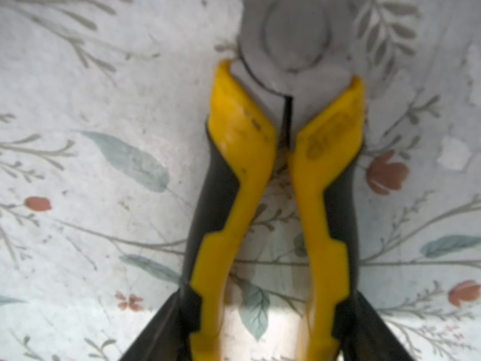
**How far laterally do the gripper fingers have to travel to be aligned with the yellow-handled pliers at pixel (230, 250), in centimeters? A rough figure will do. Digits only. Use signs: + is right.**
-1

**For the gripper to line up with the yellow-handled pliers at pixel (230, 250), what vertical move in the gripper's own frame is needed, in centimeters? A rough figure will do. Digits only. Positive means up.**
+4

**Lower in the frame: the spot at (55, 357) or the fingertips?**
the spot at (55, 357)

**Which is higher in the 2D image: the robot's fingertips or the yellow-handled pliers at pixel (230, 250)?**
the yellow-handled pliers at pixel (230, 250)

